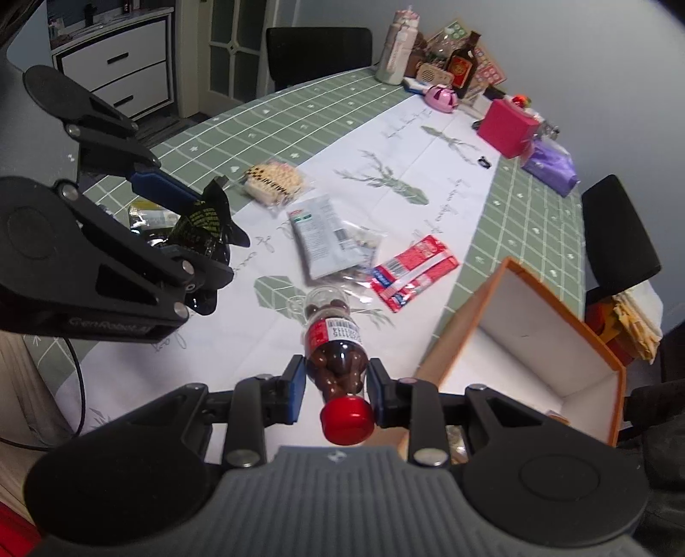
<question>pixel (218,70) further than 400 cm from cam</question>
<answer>no</answer>
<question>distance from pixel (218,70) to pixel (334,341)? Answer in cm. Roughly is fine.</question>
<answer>201 cm</answer>
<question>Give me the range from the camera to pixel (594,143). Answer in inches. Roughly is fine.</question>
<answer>28 in</answer>
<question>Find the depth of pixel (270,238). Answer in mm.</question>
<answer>388 mm</answer>
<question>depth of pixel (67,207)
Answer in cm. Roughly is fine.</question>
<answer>7 cm</answer>
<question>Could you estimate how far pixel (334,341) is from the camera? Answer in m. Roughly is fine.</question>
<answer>0.13 m</answer>
